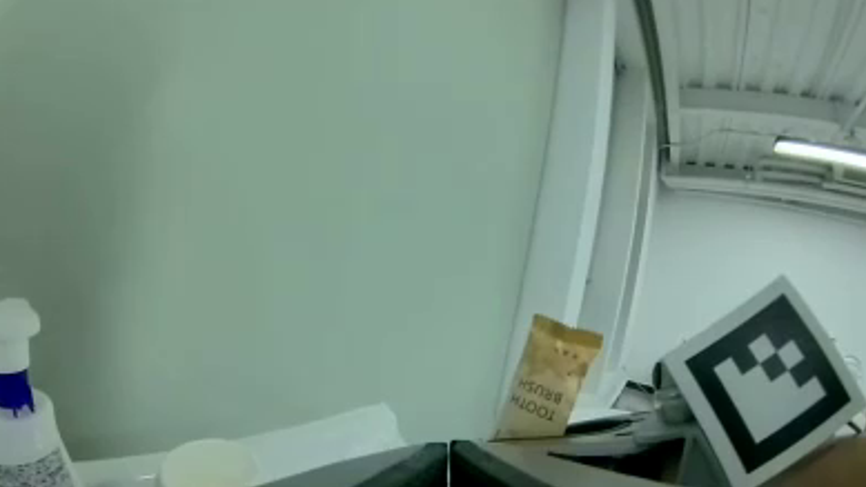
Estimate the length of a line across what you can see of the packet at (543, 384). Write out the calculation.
Physical size ≈ 3.9 cm
Edges: (515, 375), (577, 395)
Size in the image = sqrt((577 - 515)^2 + (395 - 375)^2) = 65 px
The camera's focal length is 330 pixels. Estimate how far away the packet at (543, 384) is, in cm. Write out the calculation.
Distance = focal length * physical size / size in the image = 330 * 3.9 / 65 = 19.8 cm
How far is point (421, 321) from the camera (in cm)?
68.6
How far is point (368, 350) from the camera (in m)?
0.58
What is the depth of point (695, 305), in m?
2.89
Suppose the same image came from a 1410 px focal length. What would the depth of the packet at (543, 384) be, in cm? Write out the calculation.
Distance = focal length * physical size / size in the image = 1410 * 3.9 / 65 = 84.6 cm
